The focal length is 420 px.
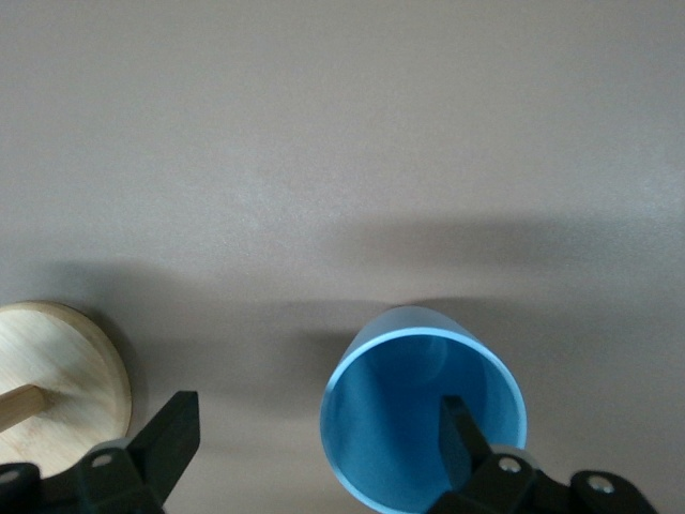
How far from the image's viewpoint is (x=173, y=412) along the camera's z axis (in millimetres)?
132

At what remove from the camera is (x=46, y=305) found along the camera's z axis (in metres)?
0.28

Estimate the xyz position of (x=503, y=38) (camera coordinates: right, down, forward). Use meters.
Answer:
(0.092, -0.131, 0.241)

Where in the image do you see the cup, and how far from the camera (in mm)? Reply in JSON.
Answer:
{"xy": [407, 428], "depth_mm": 224}

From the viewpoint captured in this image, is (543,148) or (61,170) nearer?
(543,148)

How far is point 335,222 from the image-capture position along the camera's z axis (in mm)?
260

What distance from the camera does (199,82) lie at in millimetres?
262

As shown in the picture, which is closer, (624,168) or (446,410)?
(446,410)

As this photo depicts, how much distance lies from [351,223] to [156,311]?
0.14 metres

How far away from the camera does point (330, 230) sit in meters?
0.26

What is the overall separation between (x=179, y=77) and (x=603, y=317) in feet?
0.99

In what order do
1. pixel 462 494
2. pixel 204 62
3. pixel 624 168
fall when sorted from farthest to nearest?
pixel 204 62 → pixel 624 168 → pixel 462 494

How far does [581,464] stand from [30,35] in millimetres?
447

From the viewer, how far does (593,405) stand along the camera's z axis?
0.25 metres

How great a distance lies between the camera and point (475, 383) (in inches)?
8.59

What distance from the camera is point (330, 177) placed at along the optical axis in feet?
0.85

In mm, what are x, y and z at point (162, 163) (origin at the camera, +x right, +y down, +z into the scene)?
(-120, -64, 269)

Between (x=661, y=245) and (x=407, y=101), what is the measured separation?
17.3 centimetres
